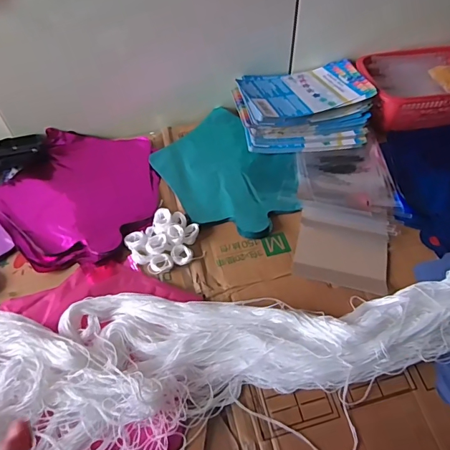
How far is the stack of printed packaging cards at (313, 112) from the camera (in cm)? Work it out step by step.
Opposite edges: (238, 114), (377, 91)
Real size ~ 22.3 cm
Size in the image = sqrt((377 - 238)**2 + (114 - 91)**2) = 141 px
Focal length ~ 400 px
Distance from the camera = focal length * real size / size in the image = 400 * 22.3 / 141 = 63.3 cm
